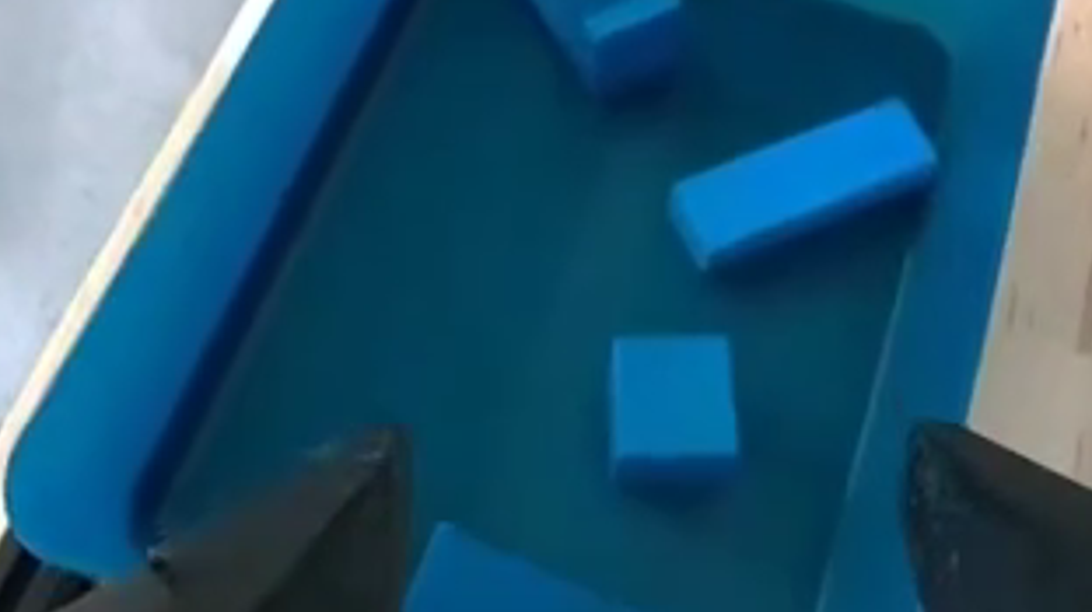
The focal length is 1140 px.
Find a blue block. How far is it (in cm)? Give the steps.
Position in the image: (859, 162)
Opposite edges: (679, 232), (927, 136)
Apparent span = √((927 − 679)² + (232 − 136)²) = 266 px
Actual span ≈ 7.7 cm
Distance = focal length × actual span / apparent span = 1140 × 7.7 / 266 = 33.0 cm
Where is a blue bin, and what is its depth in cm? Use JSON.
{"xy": [407, 250], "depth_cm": 32.5}
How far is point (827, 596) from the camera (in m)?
0.28
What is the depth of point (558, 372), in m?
0.31
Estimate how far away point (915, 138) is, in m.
0.32
